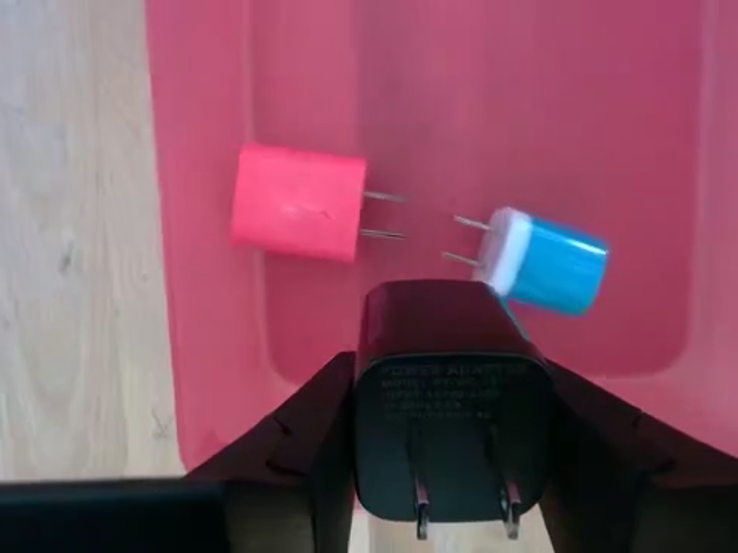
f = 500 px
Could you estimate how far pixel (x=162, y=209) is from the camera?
7.3 in
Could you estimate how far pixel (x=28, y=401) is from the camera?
7.7 in
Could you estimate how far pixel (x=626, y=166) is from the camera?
7.2 in
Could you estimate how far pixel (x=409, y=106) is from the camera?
7.1 in
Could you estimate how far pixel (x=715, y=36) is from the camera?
6.9 in
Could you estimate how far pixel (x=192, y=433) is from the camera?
7.8 in
